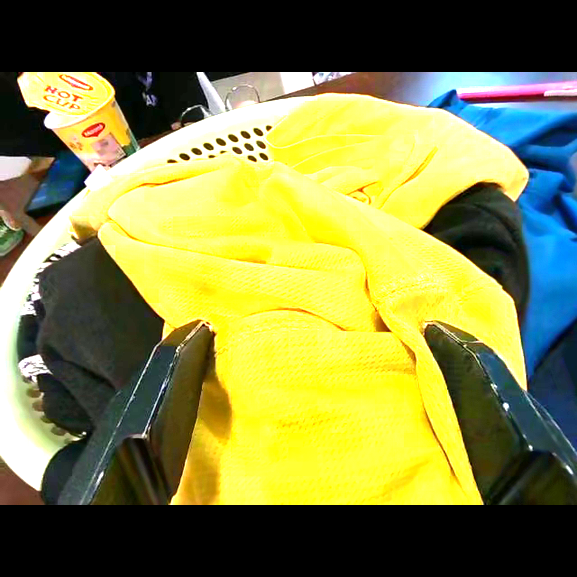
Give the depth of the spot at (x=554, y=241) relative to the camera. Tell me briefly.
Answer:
17.8cm from the camera.
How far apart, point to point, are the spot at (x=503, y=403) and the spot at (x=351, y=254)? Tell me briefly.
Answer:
Around 5.8cm.
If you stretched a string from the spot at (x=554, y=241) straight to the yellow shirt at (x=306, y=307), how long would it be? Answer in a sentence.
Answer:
That's roughly 14.4cm.
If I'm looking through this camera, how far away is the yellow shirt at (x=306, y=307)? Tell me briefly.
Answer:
Somewhere near 10.9cm.
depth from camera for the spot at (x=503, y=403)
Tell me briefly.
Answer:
Around 7.4cm.
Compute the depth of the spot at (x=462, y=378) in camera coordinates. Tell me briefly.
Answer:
Looks like 9.0cm.
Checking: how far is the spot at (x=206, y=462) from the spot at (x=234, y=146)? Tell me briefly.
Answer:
Straight line: 26.0cm.
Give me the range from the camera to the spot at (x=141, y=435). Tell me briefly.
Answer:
Close to 6.6cm.
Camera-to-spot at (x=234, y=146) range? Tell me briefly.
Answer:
Depth: 29.9cm.
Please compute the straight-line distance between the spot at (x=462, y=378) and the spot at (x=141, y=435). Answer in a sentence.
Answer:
The distance is about 7.3cm.
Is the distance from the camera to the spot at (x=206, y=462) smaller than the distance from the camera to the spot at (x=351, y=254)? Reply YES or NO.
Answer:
YES
